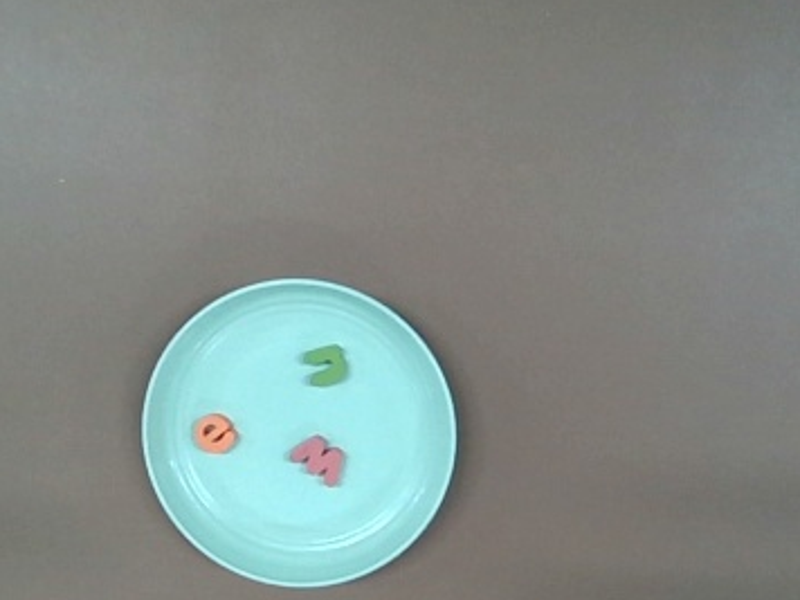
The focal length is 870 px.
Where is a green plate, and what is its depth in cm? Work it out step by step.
Location: (201, 517)
Edge pixels: (142, 433), (457, 433)
Size in pixels = 457 - 142 = 315 px
Actual size ≈ 20.0 cm
Depth = focal length · actual size / size in pixels = 870 · 20.0 / 315 = 55.2 cm
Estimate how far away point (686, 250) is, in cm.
53.7
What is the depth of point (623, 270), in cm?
54.1
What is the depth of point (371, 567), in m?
0.564
